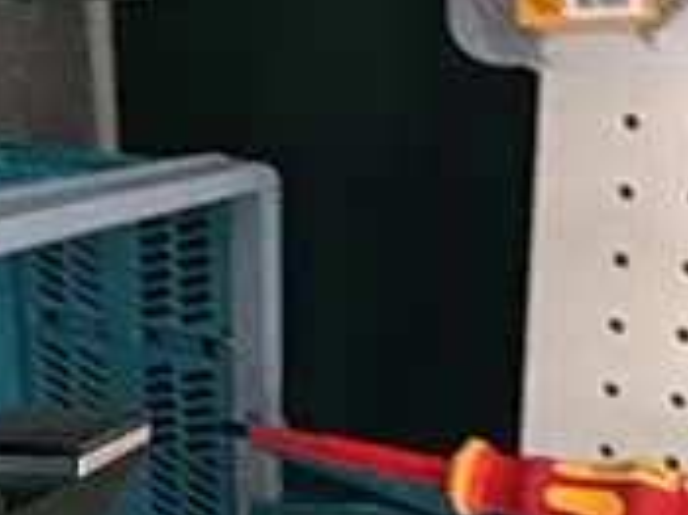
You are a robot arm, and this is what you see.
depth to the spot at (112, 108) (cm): 51.3
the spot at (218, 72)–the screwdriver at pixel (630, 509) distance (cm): 31.8
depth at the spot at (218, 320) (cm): 42.0
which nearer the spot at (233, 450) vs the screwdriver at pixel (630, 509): screwdriver at pixel (630, 509)
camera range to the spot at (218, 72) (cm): 47.4
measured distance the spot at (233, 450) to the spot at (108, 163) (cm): 14.8
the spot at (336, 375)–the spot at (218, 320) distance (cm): 8.3
